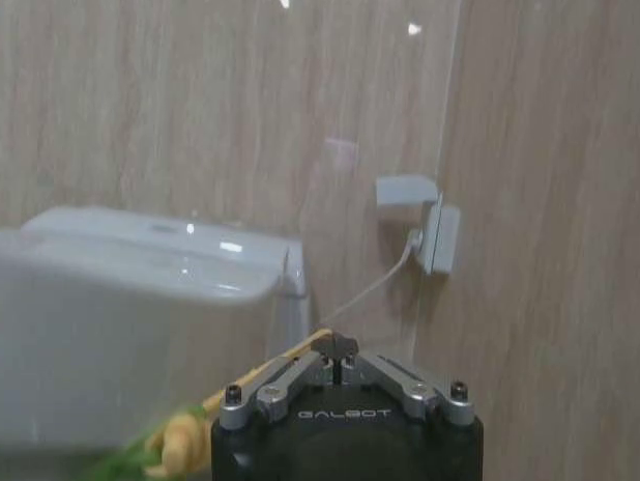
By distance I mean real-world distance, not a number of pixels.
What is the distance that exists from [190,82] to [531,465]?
2.552 ft

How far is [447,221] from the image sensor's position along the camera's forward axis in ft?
2.044

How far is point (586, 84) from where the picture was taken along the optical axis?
0.342 metres

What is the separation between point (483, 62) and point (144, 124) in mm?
692

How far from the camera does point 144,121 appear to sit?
742 millimetres

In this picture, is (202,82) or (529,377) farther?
(202,82)

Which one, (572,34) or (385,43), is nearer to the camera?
(572,34)

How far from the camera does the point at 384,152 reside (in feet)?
2.445

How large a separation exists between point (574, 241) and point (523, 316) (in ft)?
0.324

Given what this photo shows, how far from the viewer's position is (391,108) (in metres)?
0.739

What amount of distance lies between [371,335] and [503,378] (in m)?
0.357

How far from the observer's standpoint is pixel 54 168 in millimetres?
740

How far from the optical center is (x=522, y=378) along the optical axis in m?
0.397

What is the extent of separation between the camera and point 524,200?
429mm

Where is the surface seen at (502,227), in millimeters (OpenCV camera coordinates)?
(259, -14, 473)

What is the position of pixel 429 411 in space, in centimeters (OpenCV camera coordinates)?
(3.9, 4.6, 11.9)

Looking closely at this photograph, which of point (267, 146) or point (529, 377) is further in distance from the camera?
point (267, 146)

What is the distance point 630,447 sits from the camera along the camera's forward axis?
0.842 feet

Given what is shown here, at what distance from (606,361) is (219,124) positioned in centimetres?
71.0

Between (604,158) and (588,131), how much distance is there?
0.109 ft

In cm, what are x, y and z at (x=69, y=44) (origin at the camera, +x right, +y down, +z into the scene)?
(-53.8, -31.7, 72.6)
